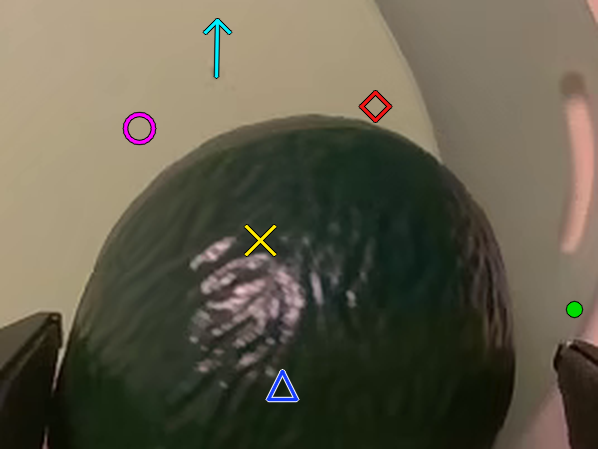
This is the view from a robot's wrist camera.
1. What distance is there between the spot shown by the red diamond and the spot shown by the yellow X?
5.6 centimetres
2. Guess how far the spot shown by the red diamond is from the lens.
15.0 centimetres
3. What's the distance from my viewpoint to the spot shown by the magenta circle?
15.1 centimetres
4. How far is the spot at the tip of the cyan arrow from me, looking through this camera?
15.0 centimetres
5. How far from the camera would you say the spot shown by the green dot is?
15.5 centimetres
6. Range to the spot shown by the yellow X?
10.0 centimetres
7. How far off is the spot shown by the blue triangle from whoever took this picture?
9.7 centimetres
